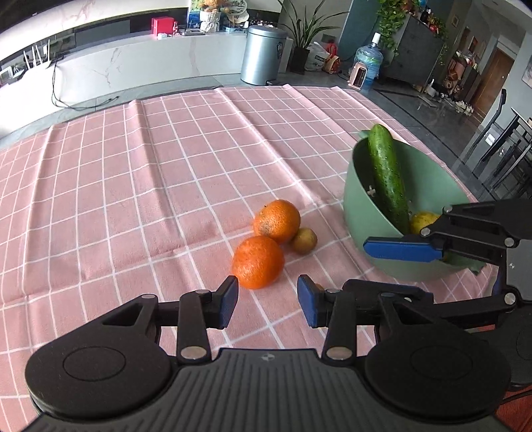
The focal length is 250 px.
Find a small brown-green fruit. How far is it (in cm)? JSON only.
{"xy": [304, 241], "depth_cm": 23.8}
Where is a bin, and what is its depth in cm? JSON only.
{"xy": [263, 55], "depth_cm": 128.3}
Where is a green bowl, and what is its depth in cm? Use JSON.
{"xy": [359, 213], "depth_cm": 22.1}
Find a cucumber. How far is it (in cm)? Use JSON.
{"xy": [387, 178], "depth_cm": 25.6}
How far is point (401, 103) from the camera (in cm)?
202.3
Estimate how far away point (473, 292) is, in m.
0.263
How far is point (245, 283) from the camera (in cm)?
19.8
